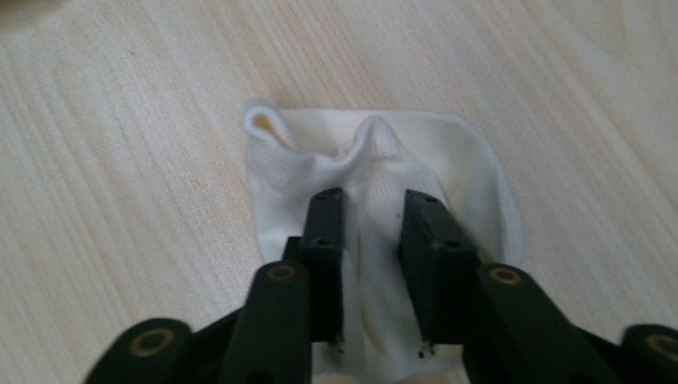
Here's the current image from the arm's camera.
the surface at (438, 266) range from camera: 7 centimeters
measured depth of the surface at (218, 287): 12 centimeters
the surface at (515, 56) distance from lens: 12 centimeters
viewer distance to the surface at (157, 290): 12 centimeters
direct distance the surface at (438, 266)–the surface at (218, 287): 8 centimeters
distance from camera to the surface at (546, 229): 12 centimeters
